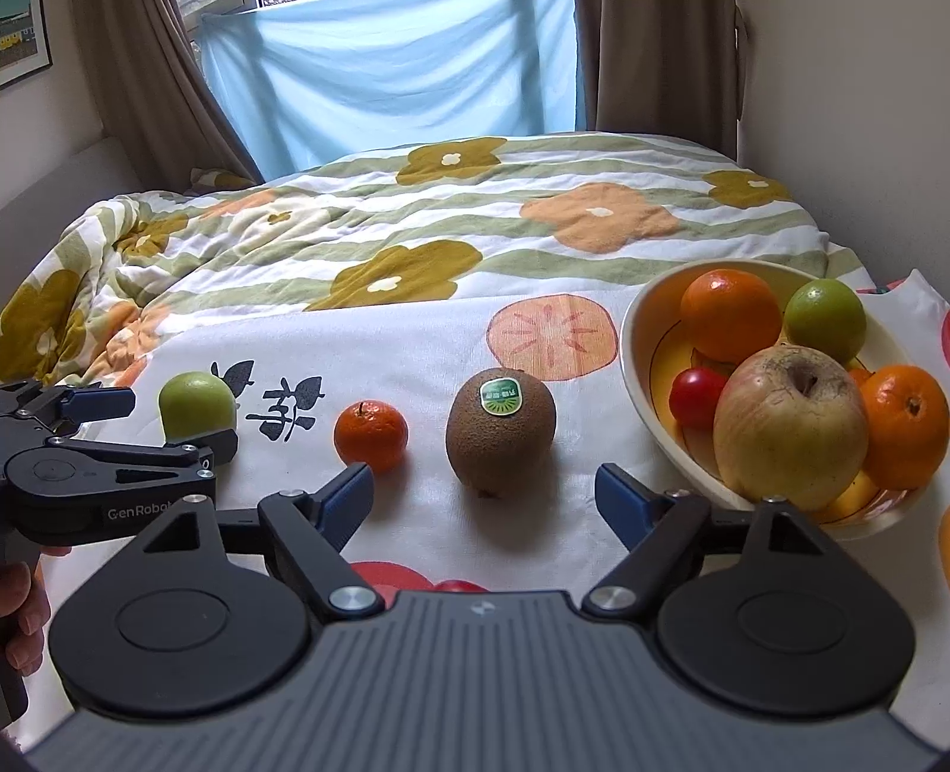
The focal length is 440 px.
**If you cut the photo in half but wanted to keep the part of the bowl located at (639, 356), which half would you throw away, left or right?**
Left

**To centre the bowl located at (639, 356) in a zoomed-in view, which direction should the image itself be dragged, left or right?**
Left

